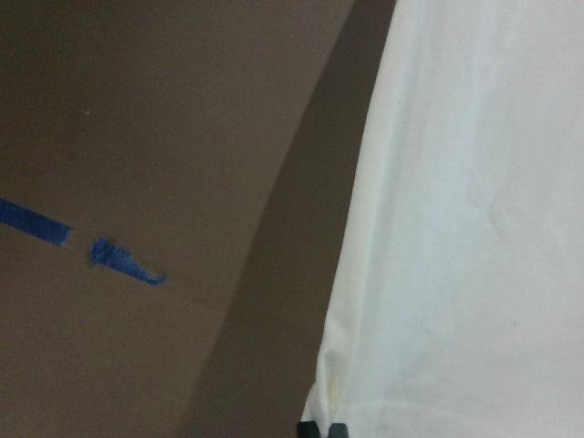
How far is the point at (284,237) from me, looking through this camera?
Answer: 0.207 m
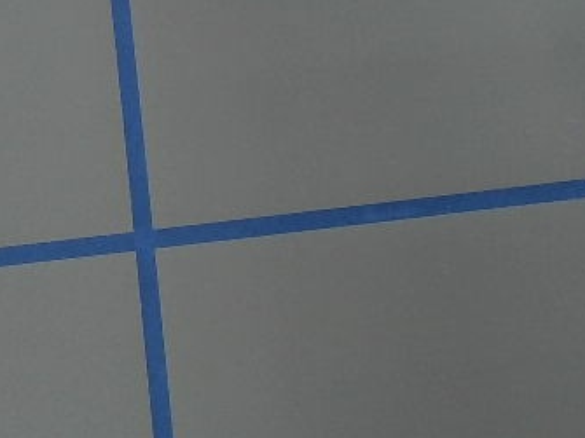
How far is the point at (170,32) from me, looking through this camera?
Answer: 0.437 m
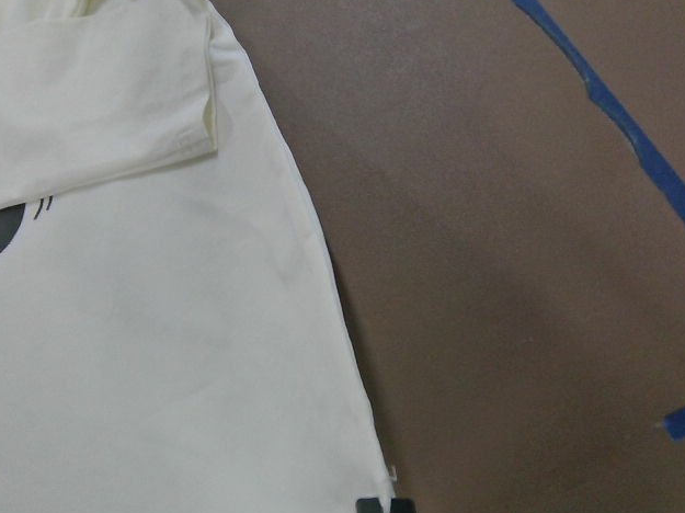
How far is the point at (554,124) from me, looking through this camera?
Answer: 0.244 m
